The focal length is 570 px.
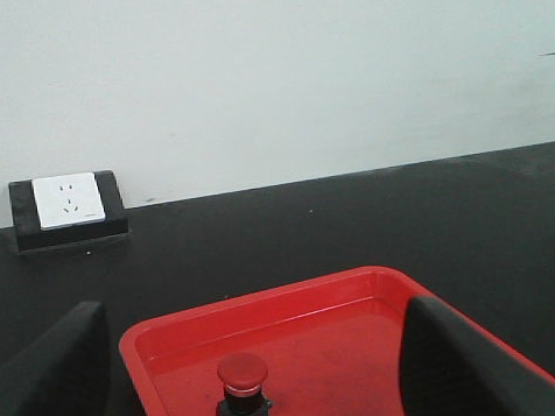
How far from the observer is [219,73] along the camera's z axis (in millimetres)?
901

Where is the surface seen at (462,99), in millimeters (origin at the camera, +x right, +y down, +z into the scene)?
(368, -216, 1158)

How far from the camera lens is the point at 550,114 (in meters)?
1.294

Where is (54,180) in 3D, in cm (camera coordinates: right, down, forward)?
(-32.2, -4.0, 82.3)

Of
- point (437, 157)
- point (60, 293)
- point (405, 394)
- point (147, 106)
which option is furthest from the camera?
point (437, 157)

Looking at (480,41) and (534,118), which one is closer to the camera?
(480,41)

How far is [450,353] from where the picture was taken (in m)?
0.096

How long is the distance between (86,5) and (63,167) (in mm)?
235

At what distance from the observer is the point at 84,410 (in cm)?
10.1

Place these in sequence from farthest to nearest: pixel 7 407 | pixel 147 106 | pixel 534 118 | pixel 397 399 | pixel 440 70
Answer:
pixel 534 118 → pixel 440 70 → pixel 147 106 → pixel 397 399 → pixel 7 407

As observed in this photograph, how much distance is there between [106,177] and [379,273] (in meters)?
0.434

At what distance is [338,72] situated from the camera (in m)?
1.000

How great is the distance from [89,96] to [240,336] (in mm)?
437

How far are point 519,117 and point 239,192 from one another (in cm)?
66.2

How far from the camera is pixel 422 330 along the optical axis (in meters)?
0.107

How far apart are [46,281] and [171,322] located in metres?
0.220

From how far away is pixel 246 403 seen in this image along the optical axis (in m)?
0.437

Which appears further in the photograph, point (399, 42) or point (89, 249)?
point (399, 42)

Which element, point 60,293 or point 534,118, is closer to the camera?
point 60,293

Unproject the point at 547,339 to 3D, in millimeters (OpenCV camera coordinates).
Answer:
(285, 139, 626)

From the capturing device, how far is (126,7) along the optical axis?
31.51 inches

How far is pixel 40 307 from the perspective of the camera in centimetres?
64.9

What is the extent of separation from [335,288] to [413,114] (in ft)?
1.849
